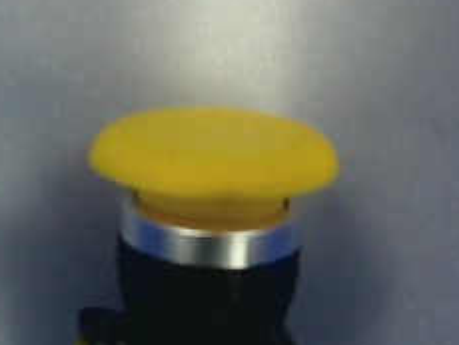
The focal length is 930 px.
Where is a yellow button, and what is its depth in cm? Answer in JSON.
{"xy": [200, 166], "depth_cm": 14.2}
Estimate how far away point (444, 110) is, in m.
0.166
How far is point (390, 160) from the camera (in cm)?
16.7
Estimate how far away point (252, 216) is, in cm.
14.2
